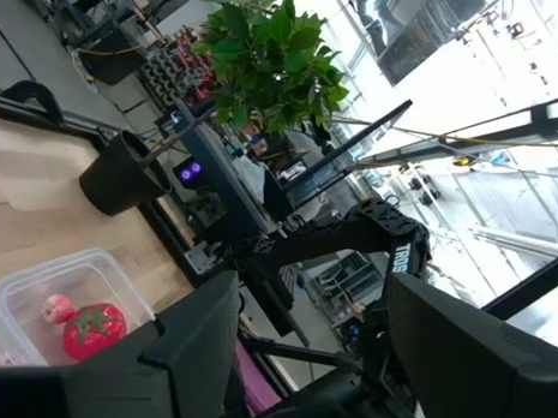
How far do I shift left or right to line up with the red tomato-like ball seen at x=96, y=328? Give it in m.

0.185 meters left.

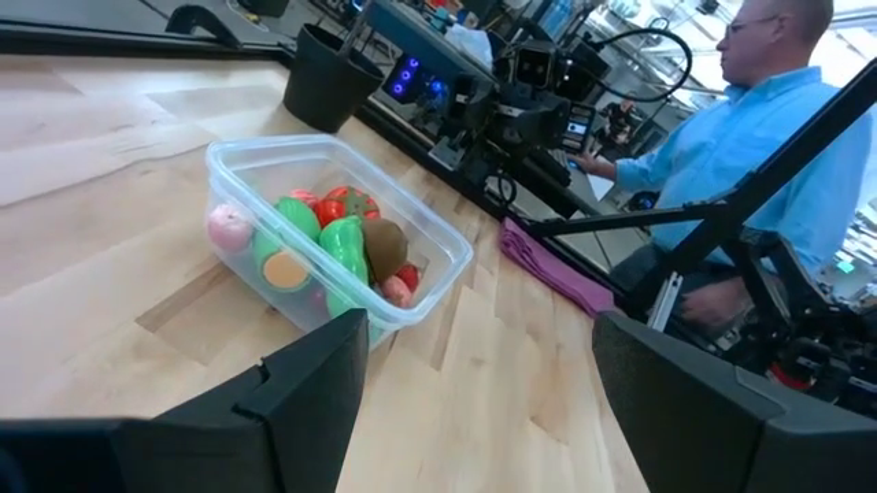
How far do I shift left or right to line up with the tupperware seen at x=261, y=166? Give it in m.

0.146 meters left.

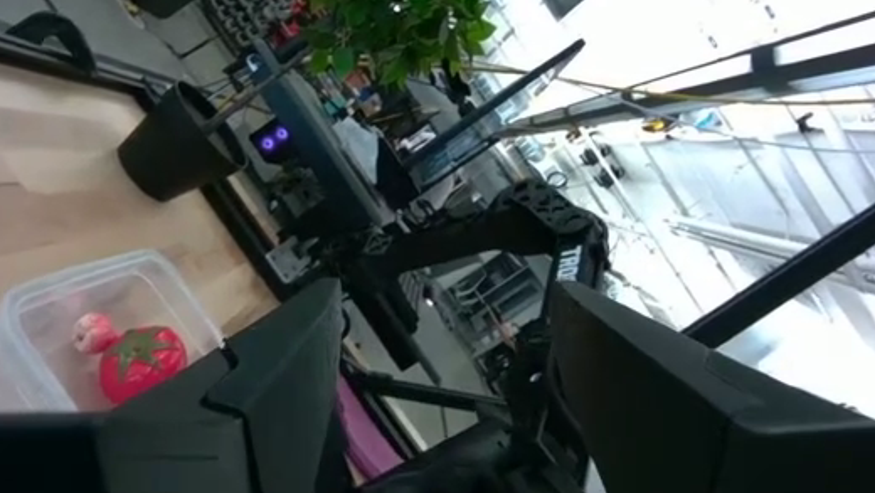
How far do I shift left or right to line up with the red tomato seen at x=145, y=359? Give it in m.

0.183 meters left.

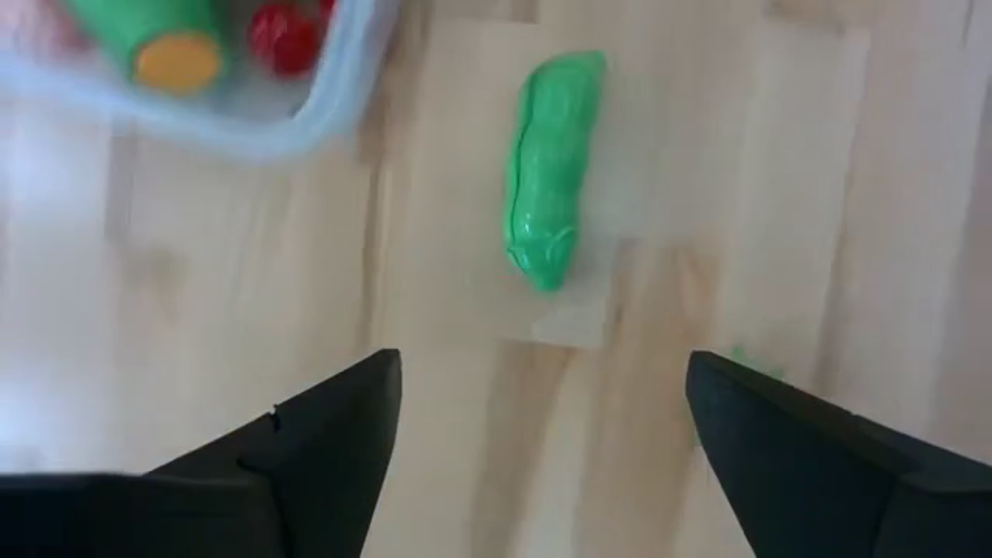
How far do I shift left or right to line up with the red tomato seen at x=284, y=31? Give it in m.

0.099 meters left.

